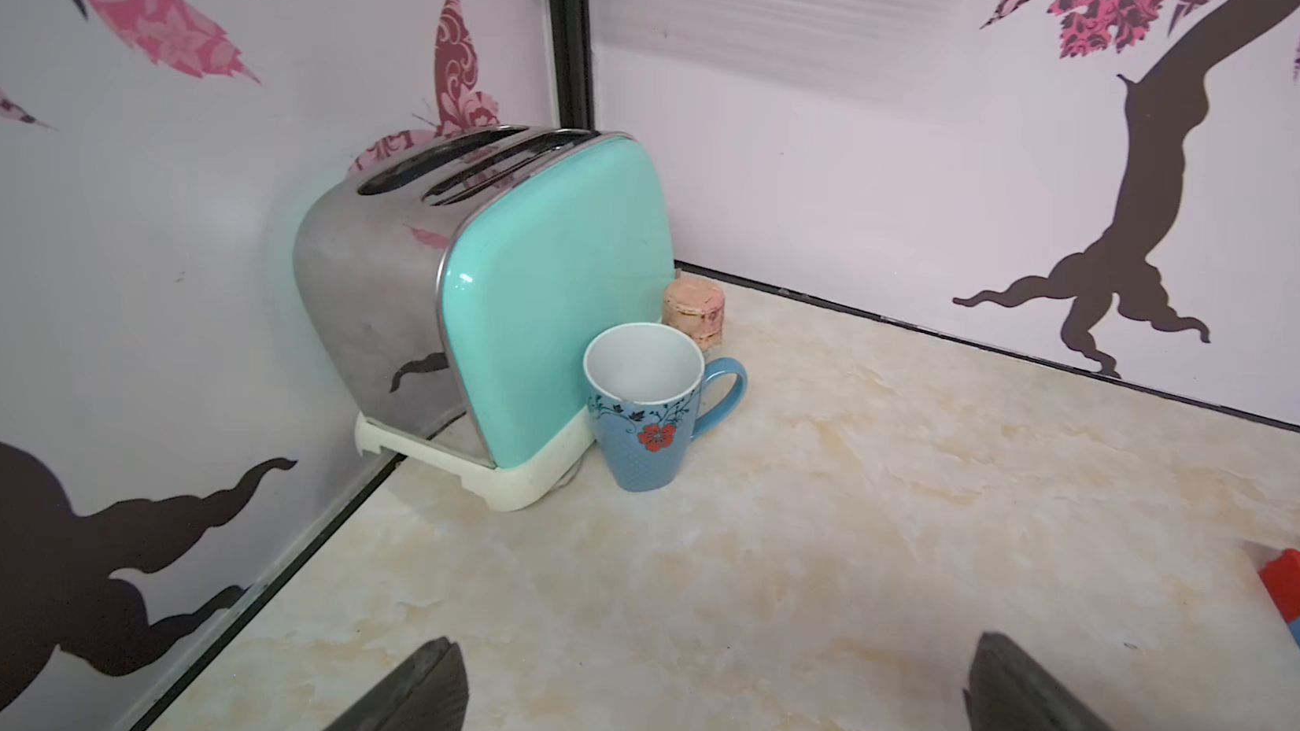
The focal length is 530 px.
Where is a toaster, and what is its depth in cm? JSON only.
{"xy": [474, 255], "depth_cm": 30.3}
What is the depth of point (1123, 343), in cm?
58.1
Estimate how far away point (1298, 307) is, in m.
0.52
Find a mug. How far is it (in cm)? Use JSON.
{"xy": [647, 369], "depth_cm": 40.0}
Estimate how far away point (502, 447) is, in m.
0.35
